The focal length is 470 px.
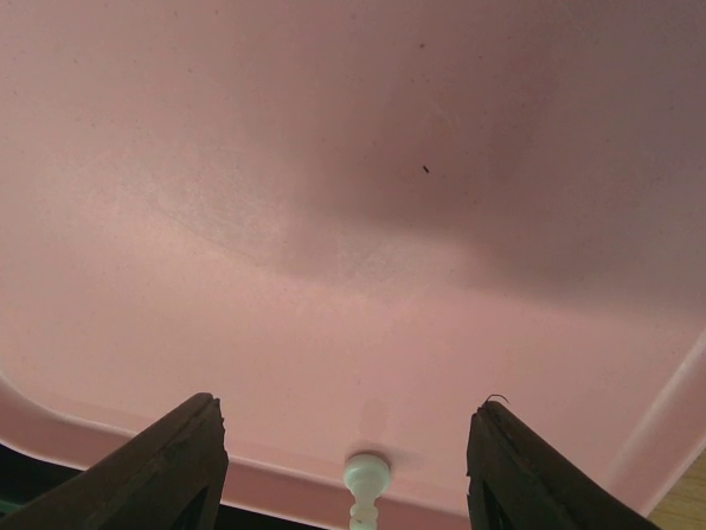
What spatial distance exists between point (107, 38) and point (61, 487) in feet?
0.302

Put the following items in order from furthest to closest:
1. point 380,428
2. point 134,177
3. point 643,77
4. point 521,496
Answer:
point 380,428 → point 134,177 → point 643,77 → point 521,496

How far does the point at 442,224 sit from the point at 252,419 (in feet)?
0.294

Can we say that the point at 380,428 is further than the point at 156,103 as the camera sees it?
Yes

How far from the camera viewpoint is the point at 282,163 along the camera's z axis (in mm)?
111

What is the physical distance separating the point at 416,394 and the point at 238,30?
4.23 inches

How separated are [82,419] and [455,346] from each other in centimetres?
13.1

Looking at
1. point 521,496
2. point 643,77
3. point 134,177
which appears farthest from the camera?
point 134,177

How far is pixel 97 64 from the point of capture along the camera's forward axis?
10.4 centimetres

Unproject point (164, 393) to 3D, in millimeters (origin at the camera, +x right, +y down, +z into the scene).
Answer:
(-62, 42, 150)

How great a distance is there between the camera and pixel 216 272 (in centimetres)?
12.7

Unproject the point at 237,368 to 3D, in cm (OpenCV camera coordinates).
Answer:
(-3.5, 3.2, 14.2)

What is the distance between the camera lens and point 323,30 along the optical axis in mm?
96

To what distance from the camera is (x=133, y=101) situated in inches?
4.21

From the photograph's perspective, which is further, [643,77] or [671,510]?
[671,510]

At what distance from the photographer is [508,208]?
110 millimetres

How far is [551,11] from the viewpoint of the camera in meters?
0.091

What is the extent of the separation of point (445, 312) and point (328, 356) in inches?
1.44

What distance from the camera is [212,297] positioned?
0.428 feet

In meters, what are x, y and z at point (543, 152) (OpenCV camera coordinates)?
(0.043, -0.025, 0.104)

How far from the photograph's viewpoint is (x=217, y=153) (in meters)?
0.111
